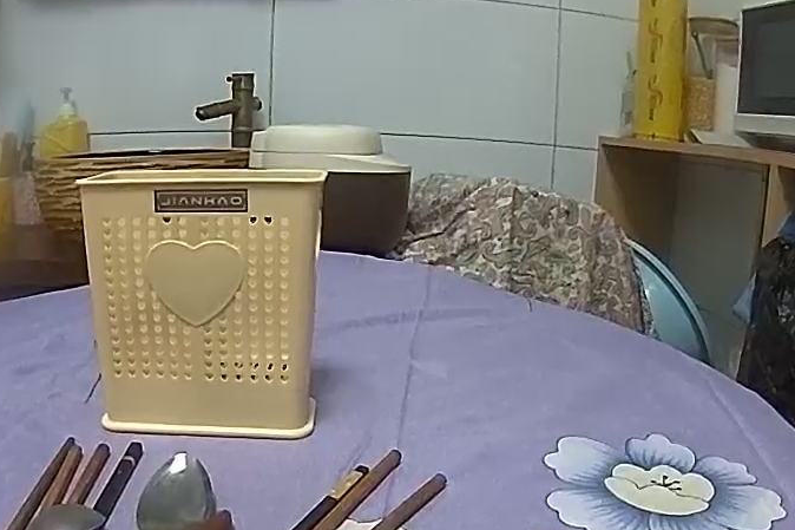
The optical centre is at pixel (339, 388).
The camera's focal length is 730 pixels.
Measured from the camera, what are the coordinates of the bronze tap along x right, y down, z forward? Please use centimetres.
=> (-19.6, -47.3, 129.8)
